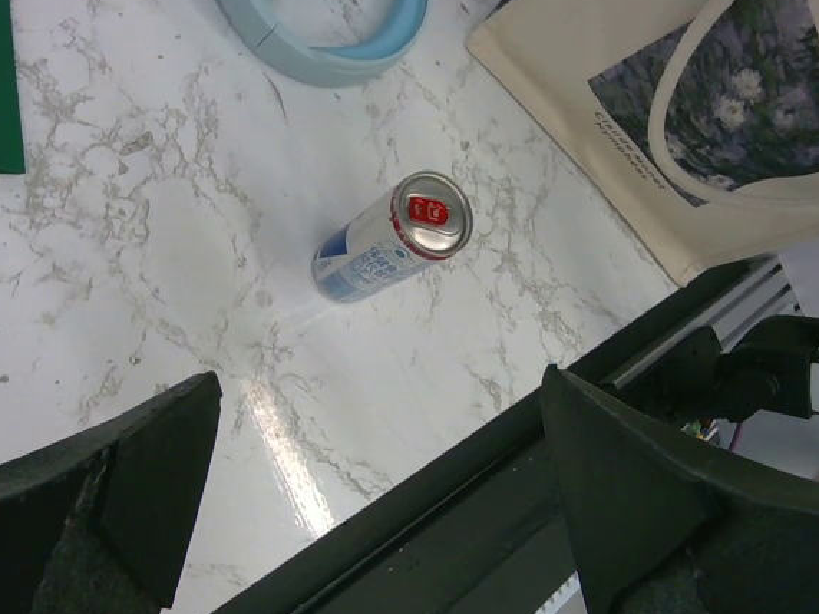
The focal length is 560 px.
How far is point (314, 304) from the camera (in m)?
0.42
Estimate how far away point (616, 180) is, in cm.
56.6
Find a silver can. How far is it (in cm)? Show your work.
Pixel: (398, 235)
Edges: (372, 203), (409, 278)
Apparent span = sqrt((409 - 372)**2 + (278 - 203)**2) = 84 px
True span ~ 5.0 cm
Depth = focal length * true span / apparent span = 560 * 5.0 / 84 = 33.3 cm
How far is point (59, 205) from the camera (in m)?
0.35
